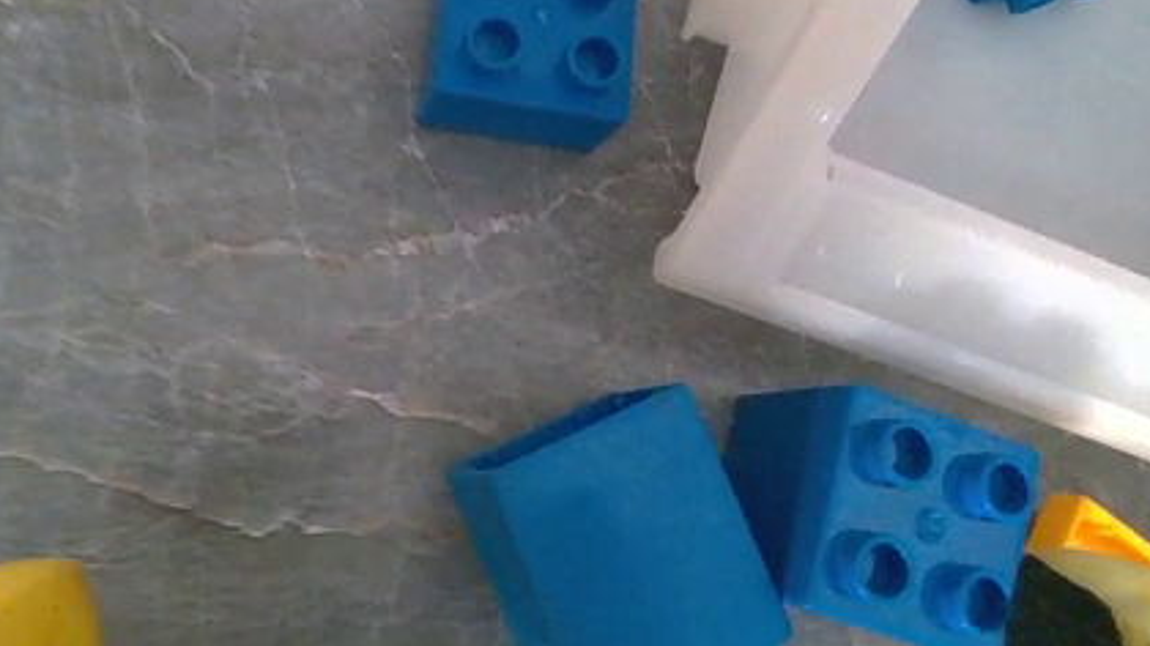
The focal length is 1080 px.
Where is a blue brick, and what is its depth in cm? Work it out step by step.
Location: (891, 510)
Edge pixels: (840, 619), (911, 406)
Apparent span = √((911 − 840)² + (619 − 406)²) = 225 px
Physical span ≈ 3.1 cm
Depth = focal length × physical span / apparent span = 1080 × 3.1 / 225 = 14.9 cm
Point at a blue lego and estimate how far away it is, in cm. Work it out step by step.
Location: (538, 4)
Edge pixels: (437, 17), (632, 47)
Apparent span = √((632 − 437)² + (47 − 17)²) = 197 px
Physical span ≈ 3.1 cm
Depth = focal length × physical span / apparent span = 1080 × 3.1 / 197 = 17.0 cm
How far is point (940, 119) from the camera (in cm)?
21.0
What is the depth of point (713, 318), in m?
0.189
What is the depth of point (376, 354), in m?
0.173
